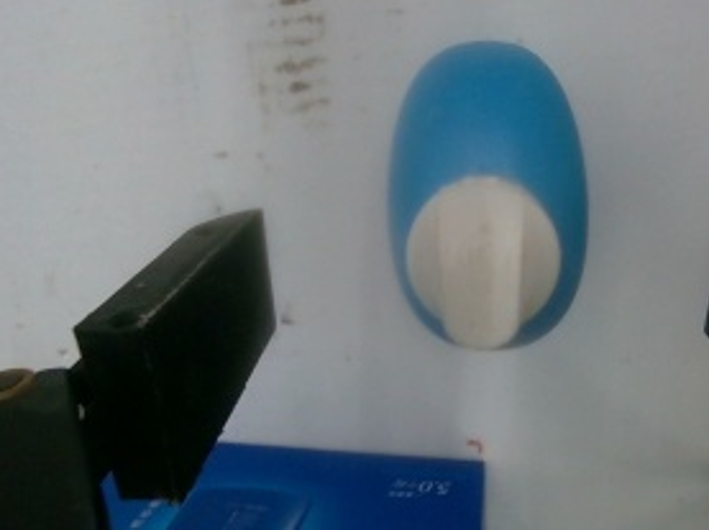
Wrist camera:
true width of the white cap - 31 millimeters.
